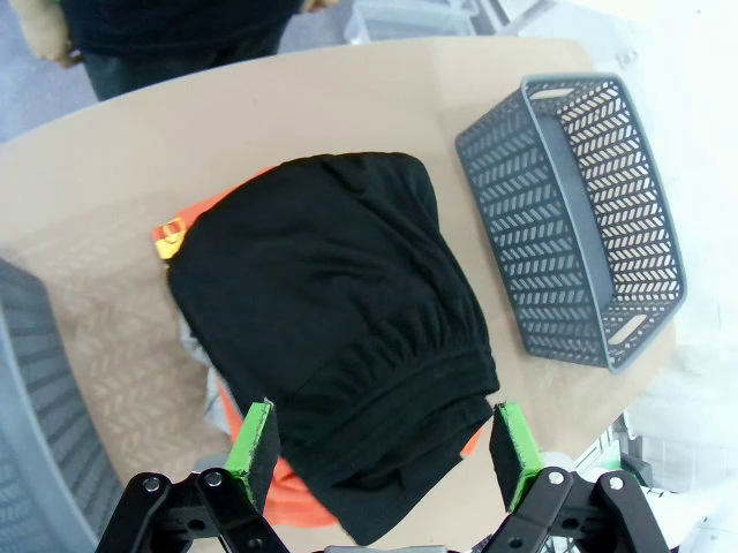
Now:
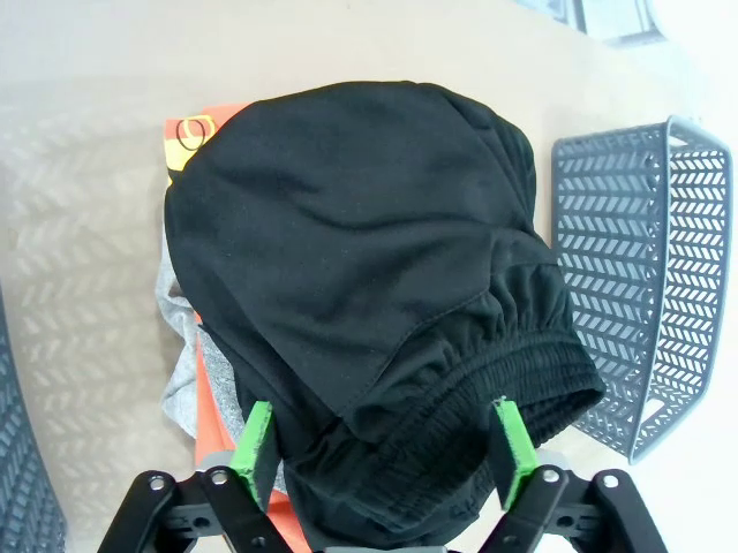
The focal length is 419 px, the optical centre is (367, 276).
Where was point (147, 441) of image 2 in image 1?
hidden
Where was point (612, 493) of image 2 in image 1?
on the gripper
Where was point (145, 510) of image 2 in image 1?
on the gripper
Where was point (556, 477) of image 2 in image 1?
on the gripper
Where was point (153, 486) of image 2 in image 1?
on the gripper
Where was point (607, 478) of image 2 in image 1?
on the gripper
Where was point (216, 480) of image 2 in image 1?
on the gripper
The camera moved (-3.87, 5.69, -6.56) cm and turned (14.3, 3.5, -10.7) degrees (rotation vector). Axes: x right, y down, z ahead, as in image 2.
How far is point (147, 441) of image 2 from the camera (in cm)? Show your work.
Match in image 1: hidden, so can't triangulate
Depth ≈ 23.6 cm
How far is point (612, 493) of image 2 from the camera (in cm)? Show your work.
Match in image 1: it moves with the camera, so can't triangulate
Depth ≈ 8.2 cm
